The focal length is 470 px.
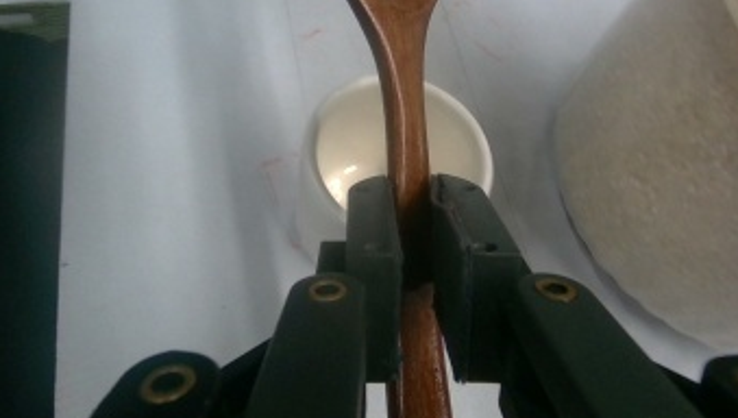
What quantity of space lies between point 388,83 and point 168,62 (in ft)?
0.57

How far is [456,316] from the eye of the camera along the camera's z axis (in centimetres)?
7.8

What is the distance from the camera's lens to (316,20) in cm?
25.6

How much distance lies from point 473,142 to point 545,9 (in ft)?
0.59

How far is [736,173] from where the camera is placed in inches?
5.44

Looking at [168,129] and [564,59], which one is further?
[564,59]

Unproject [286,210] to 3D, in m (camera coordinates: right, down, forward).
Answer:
(-0.037, 0.000, 0.214)

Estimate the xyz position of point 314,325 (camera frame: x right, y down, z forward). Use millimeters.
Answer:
(-7, 15, 63)

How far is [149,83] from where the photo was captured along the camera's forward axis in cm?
22.3

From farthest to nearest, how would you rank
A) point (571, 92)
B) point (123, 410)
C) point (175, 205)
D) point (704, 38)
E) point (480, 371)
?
point (571, 92) > point (175, 205) > point (704, 38) > point (480, 371) > point (123, 410)

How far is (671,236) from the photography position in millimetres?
168

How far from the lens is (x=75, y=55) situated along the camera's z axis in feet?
0.72

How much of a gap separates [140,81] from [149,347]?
123mm

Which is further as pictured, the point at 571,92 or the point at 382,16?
the point at 571,92

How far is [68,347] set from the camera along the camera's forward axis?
7.01 inches

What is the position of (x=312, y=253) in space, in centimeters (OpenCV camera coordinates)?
(-2.4, 1.9, 19.9)

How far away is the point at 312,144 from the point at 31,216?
0.21 m

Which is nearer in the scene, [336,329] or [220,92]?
[336,329]

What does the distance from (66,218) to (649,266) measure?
23.5 cm

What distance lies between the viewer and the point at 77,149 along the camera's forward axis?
0.20 meters

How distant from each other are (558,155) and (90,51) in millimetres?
232

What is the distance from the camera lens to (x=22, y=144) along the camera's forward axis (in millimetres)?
278

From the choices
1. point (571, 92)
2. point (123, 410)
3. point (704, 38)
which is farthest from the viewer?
point (571, 92)
